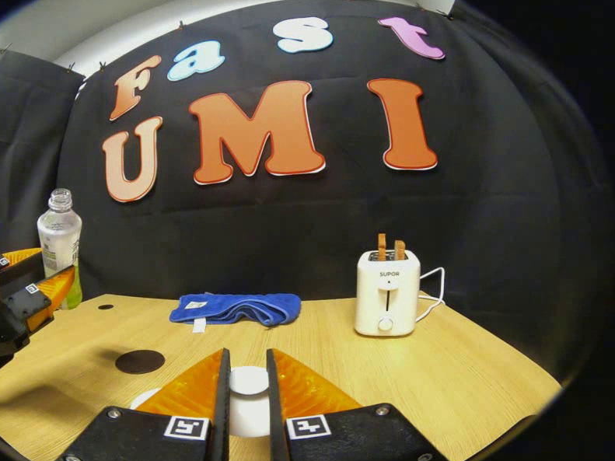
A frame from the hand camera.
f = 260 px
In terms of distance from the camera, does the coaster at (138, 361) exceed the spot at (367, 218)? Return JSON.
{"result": false}
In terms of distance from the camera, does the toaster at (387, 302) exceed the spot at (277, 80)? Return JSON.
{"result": false}
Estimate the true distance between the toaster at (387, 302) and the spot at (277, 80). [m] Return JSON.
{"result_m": 0.694}
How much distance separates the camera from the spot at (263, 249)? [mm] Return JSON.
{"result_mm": 639}
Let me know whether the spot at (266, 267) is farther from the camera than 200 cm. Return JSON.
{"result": false}
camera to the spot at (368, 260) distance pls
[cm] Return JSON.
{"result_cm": 48.7}
